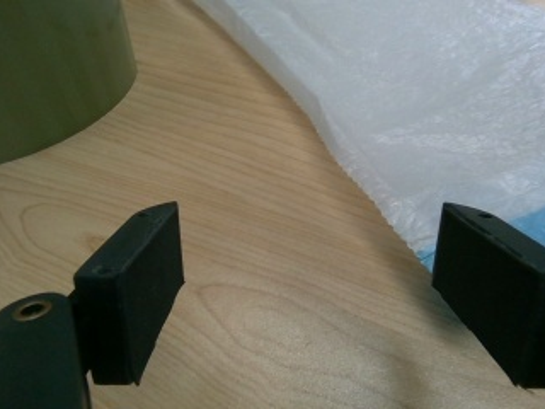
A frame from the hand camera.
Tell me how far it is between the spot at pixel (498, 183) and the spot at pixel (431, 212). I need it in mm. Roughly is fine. 38 mm
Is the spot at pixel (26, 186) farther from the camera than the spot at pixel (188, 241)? yes
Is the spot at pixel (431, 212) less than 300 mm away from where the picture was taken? yes
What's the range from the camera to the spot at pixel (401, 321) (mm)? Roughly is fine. 127 mm
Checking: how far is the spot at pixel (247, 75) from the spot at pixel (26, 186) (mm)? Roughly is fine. 143 mm
